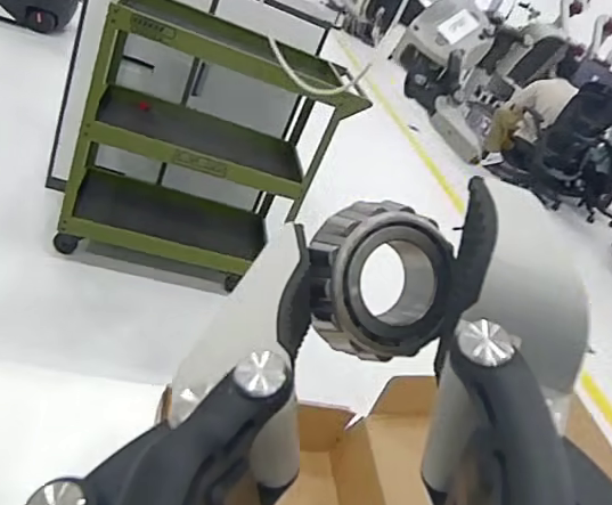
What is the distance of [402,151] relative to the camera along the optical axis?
356.4cm

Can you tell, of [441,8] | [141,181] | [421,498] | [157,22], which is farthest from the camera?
[141,181]

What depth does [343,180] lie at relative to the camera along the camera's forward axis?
8.990 ft

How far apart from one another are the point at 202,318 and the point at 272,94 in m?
0.743

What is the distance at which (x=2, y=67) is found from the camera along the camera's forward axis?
2.489 m

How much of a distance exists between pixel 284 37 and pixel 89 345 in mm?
1044

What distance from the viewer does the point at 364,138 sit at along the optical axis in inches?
136.88

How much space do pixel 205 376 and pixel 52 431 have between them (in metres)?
0.542

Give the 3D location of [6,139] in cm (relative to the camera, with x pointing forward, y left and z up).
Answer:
(204.1, 109.9, 41.3)

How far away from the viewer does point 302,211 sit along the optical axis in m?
2.329

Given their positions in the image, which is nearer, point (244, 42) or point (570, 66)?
point (244, 42)

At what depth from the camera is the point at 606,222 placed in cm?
399.6

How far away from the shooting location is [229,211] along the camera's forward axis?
1.917 meters

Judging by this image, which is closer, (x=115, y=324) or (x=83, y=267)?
(x=115, y=324)

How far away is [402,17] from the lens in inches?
16.17

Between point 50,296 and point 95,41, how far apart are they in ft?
2.580

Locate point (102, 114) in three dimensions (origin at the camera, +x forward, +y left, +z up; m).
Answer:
(1.486, 0.552, 0.370)

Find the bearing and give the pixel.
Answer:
(384, 291)
